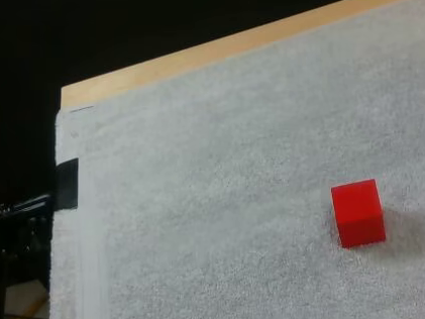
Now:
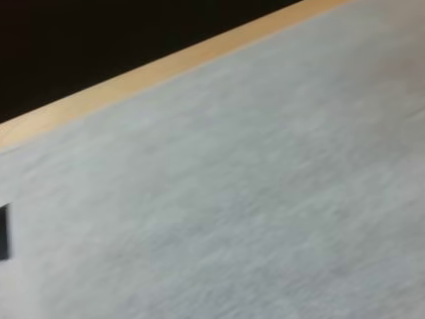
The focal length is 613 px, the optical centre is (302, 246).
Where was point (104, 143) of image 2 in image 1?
[174, 109]
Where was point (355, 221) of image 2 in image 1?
[412, 204]
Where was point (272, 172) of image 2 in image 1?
[334, 149]
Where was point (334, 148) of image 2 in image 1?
[398, 133]
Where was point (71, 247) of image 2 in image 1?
[135, 203]
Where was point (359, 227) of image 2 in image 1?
[416, 210]
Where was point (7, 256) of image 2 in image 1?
[73, 206]
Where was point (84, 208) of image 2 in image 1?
[150, 167]
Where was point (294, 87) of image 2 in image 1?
[363, 70]
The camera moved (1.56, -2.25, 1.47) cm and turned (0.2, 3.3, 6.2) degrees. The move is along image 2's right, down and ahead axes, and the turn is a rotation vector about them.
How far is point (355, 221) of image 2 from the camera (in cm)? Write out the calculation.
Match in image 1: (412, 204)
Lens distortion: small
Corrected for the turn = (412, 204) rotated by (-0.2, -3.3, -6.2) degrees = (371, 197)
Shift in y = 197 - 221 = -24 px
Pixels from centre = 197 - 246 = -49 px
Depth = (focal length · move down - pixels from centre · move ahead) / shift = (613 · (-2.25) - (-49) · 1.47) / (-24) = (-1379.25 - (-72.03)) / (-24) = -1307.22 / (-24) = 54.5 cm
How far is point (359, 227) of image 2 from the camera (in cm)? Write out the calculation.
Match in image 1: (416, 210)
Lens distortion: small
Corrected for the turn = (416, 210) rotated by (-0.2, -3.3, -6.2) degrees = (375, 202)
Shift in y = 202 - 227 = -25 px
Pixels from centre = 202 - 246 = -44 px
Depth = (focal length · move down - pixels from centre · move ahead) / shift = (613 · (-2.25) - (-44) · 1.47) / (-25) = (-1379.25 - (-64.68)) / (-25) = -1314.57 / (-25) = 52.6 cm
